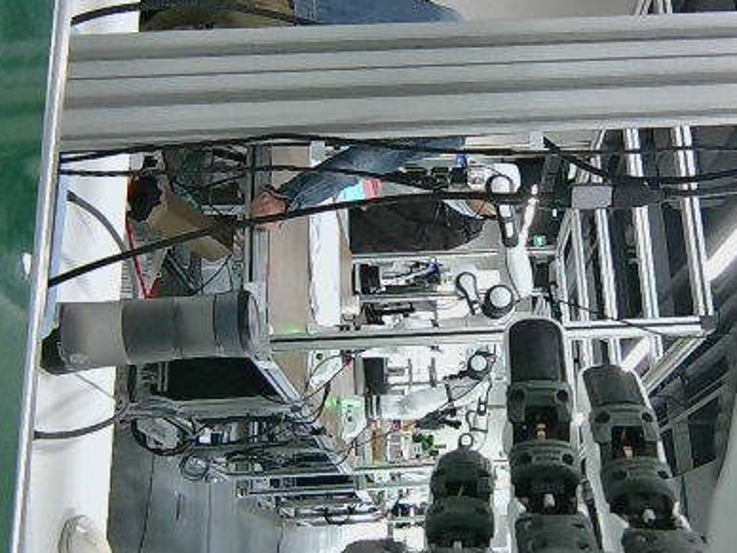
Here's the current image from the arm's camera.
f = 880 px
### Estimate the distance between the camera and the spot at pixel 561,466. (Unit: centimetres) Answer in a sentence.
It's 22.7 cm away.

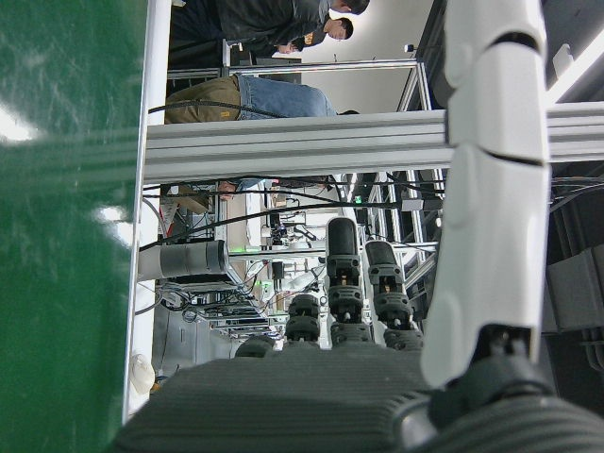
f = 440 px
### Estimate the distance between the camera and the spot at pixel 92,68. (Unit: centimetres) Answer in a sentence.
It's 24.3 cm away.

